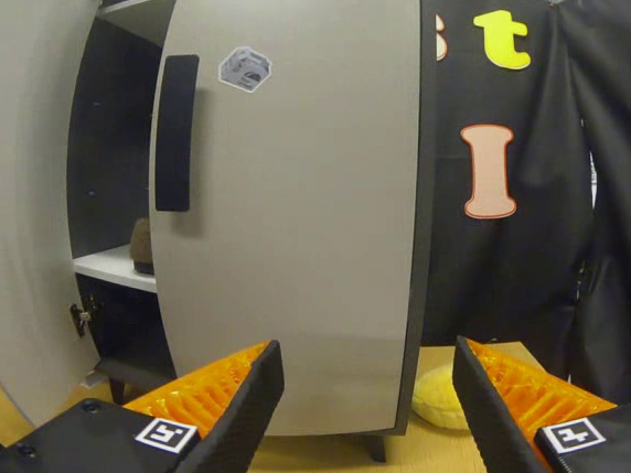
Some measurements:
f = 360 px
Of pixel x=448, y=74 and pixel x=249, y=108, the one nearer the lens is pixel x=249, y=108.
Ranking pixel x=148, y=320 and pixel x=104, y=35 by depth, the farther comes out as pixel x=148, y=320.
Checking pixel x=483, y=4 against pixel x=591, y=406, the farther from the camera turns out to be pixel x=483, y=4.
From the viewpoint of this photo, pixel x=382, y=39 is 28 centimetres away.
